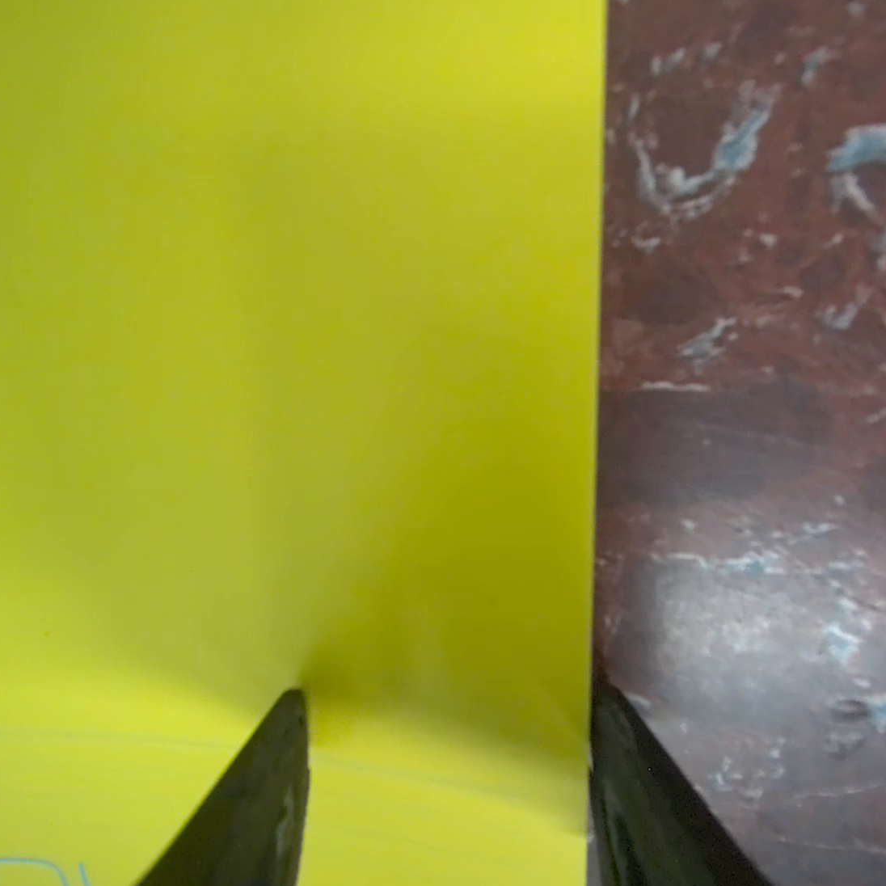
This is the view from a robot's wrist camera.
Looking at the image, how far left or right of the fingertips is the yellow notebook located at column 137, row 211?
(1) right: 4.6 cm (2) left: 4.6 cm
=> 2
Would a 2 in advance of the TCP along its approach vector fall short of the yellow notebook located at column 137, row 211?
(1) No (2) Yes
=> 1
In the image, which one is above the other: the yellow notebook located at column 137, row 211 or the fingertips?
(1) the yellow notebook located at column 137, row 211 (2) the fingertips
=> 1
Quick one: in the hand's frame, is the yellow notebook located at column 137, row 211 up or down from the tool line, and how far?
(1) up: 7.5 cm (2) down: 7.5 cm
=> 1
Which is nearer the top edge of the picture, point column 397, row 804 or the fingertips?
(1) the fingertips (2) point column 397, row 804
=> 1
